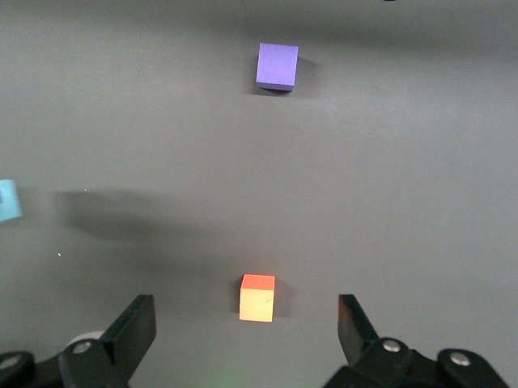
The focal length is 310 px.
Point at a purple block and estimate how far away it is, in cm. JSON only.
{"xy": [277, 65], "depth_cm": 49.4}
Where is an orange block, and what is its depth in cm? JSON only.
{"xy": [257, 297], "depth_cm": 56.6}
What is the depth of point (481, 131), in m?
0.550
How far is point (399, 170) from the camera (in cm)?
57.0
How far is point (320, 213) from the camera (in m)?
0.591
